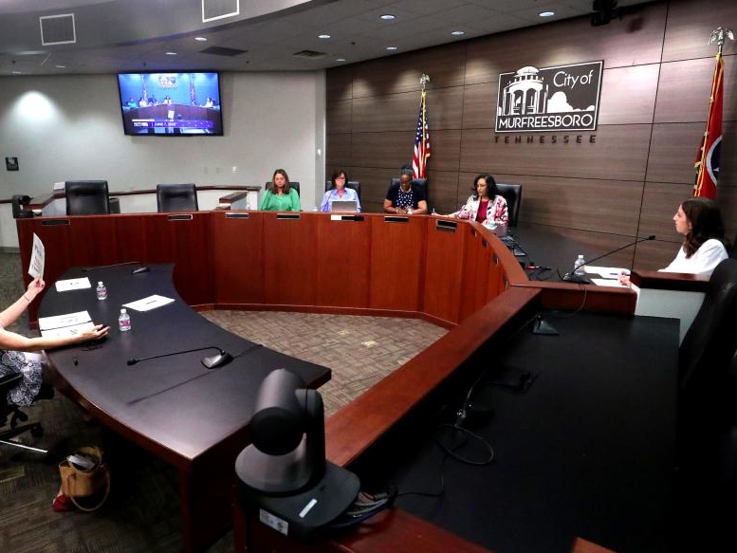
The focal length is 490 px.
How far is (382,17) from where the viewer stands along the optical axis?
17.0ft

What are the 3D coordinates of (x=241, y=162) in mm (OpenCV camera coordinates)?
(-2422, -2161, 9192)

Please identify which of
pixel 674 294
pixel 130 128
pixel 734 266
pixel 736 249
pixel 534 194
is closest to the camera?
pixel 734 266

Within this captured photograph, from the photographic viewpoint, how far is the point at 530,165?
19.1ft

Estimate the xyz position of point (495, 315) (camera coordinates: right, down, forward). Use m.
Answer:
(0.51, 0.16, 2.02)

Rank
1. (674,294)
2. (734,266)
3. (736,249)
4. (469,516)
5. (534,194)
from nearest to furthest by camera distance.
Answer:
(469,516) → (734,266) → (674,294) → (736,249) → (534,194)

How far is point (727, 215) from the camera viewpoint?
4.51 metres

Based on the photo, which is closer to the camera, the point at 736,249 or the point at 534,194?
the point at 736,249

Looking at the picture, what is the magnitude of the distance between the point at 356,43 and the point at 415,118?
134cm

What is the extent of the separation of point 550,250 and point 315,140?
5.94 meters

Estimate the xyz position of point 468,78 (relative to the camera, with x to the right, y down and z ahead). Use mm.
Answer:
(1256, -2524, 6347)

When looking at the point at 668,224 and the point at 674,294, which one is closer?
the point at 674,294

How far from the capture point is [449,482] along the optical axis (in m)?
1.14

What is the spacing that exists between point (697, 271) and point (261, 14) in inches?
169

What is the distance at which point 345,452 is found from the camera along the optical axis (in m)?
1.04

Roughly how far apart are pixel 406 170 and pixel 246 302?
2.65 metres

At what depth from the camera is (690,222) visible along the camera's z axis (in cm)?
293

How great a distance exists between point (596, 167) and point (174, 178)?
729 cm

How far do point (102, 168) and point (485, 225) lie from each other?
25.1 ft

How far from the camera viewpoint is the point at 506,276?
8.90ft

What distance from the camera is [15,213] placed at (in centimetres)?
553

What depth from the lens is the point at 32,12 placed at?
20.2 feet

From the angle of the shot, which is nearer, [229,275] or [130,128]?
[229,275]
